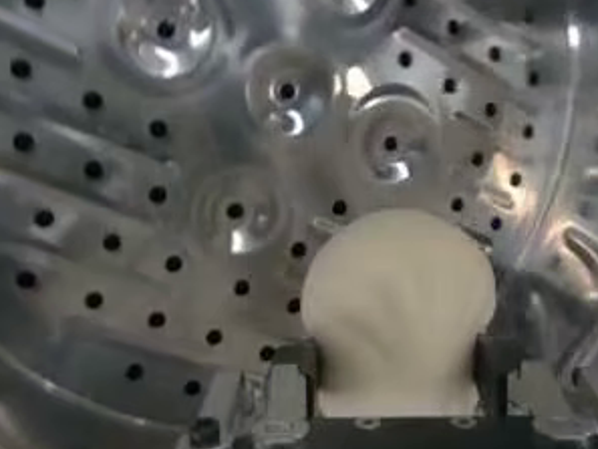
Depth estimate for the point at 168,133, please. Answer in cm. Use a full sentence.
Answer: The distance between the lens and the point at 168,133 is 25.6 cm.
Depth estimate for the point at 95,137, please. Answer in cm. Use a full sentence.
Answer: The distance between the lens and the point at 95,137 is 24.8 cm.
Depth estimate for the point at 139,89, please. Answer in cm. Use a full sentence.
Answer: The distance between the lens and the point at 139,89 is 24.9 cm.
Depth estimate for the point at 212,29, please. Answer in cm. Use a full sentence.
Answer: The distance between the lens and the point at 212,29 is 25.2 cm.
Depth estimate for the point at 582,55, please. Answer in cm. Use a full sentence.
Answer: The distance between the lens and the point at 582,55 is 29.2 cm.
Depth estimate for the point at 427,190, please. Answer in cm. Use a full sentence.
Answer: The distance between the lens and the point at 427,190 is 29.5 cm.
